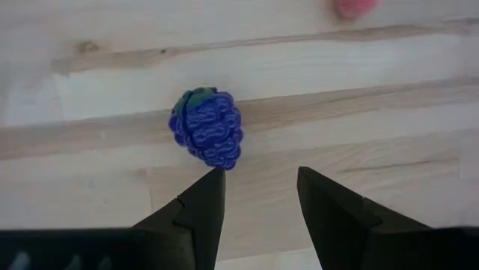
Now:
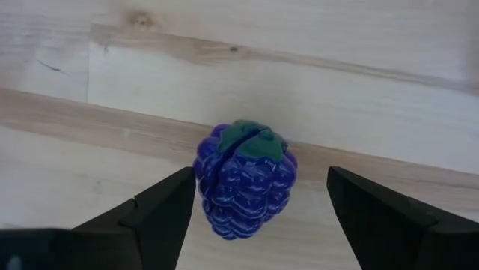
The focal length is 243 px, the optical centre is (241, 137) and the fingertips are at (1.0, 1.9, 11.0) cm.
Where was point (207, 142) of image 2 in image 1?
[172, 119]
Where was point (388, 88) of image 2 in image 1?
[275, 49]
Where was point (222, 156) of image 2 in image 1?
[182, 116]
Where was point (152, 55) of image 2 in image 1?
[105, 71]
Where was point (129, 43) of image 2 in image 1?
[85, 67]
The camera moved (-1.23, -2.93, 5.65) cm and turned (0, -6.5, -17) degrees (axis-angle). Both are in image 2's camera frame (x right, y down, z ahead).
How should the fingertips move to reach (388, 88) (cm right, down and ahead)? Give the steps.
In image 1: (275, 49)
Lens distortion: small
Without the rotation = (275, 49) rotated by (0, 6.5, 17) degrees = (329, 65)
Shift in x = 329 - 388 = -59 px
Pixels from centre = 329 - 241 = 88 px
Depth = (focal length × move right - pixels from centre × move ahead) / shift = (243 × (-1.23) - 88 × 5.65) / (-59) = (-298.89 - 497.2) / (-59) = -796.09 / (-59) = 13.5 cm
Right of the camera = (x - centre x) × depth / focal length = (388 - 241) × 13.5 / 243 = 8.2 cm
Down from the camera = (y - centre y) × depth / focal length = (88 - 137) × 13.5 / 243 = -2.7 cm
Offset = (right, down, depth) - fingertips = (8.2, -2.7, 13.5) - (1.0, 1.9, 11.0) = (7.2, -4.6, 2.5) cm
Between the fingers? no
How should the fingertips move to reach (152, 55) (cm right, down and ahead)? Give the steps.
In image 1: (105, 71)
Lens distortion: small
Without the rotation = (105, 71) rotated by (0, 6.5, 17) degrees = (162, 43)
Shift in y = 43 - 55 = -12 px
Pixels from centre = 43 - 137 = -94 px
Depth = (focal length × move down - pixels from centre × move ahead) / shift = (243 × (-2.93) - (-94) × 5.65) / (-12) = (-711.99 - (-531.1)) / (-12) = -180.89 / (-12) = 15.1 cm
Right of the camera = (x - centre x) × depth / focal length = (152 - 241) × 15.1 / 243 = -5.5 cm
Down from the camera = (y - centre y) × depth / focal length = (55 - 137) × 15.1 / 243 = -5.1 cm
Offset = (right, down, depth) - fingertips = (-5.5, -5.1, 15.1) - (1.0, 1.9, 11.0) = (-6.5, -7.0, 4.1) cm
Between the fingers? no
